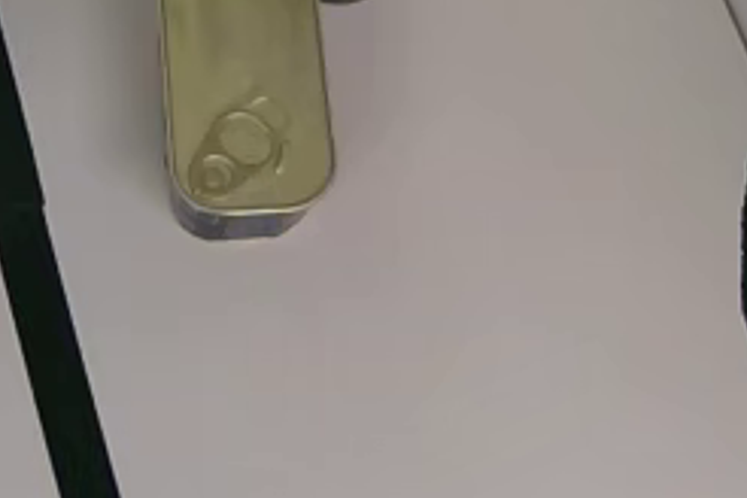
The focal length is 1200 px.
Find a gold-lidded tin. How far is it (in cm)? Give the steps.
Position in the image: (250, 138)
Opposite edges: (164, 93), (324, 83)
Span in the image = sqrt((324 - 164)^2 + (93 - 83)^2) = 160 px
Actual span: about 5.5 cm
Distance from the camera = focal length * actual span / span in the image = 1200 * 5.5 / 160 = 41.2 cm
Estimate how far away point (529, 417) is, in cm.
44.1
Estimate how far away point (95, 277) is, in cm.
42.0
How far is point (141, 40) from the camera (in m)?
0.457
